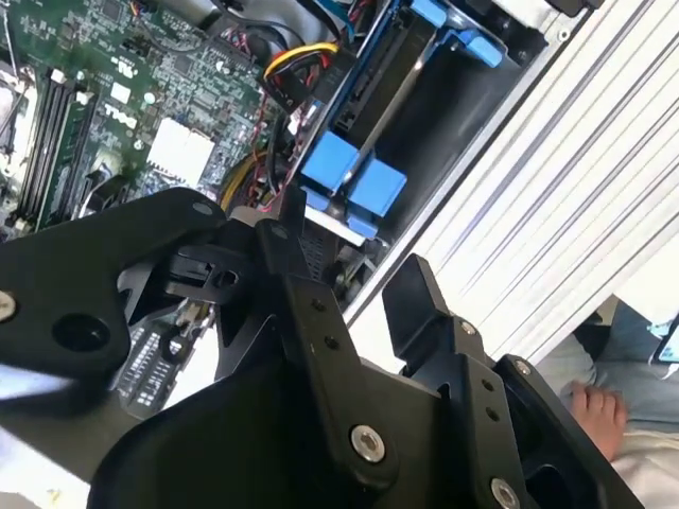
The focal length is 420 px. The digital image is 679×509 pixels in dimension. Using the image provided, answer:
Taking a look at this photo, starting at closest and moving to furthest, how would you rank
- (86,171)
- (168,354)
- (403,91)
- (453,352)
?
(453,352) < (403,91) < (86,171) < (168,354)

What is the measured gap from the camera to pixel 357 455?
2.39 inches

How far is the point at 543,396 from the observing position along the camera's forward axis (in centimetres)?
10.4

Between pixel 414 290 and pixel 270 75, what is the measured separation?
121 millimetres

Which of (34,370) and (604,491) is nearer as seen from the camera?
(34,370)

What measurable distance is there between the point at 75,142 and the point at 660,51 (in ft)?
1.576

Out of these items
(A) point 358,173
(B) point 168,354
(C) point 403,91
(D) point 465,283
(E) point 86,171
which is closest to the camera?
(C) point 403,91

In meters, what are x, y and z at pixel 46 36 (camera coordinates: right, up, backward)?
(-0.224, 0.166, -0.317)

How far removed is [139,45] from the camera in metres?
0.318

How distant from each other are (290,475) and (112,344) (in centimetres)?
3.3

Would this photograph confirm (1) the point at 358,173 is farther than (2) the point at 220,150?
No

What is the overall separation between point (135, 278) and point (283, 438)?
0.140ft

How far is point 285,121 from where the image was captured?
304mm

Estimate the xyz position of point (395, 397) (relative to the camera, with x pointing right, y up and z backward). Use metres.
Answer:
(0.011, -0.029, -0.085)

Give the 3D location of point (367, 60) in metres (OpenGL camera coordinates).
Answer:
(0.014, 0.093, -0.202)

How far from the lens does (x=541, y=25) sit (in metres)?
0.175

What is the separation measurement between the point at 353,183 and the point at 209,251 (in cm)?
14.5

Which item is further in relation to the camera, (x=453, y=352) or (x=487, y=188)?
(x=487, y=188)

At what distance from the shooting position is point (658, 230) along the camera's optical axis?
0.406 m

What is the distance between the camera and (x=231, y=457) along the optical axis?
0.060m

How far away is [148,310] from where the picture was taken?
93mm

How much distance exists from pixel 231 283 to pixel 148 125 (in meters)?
0.300

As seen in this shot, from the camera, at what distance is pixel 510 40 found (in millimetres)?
190
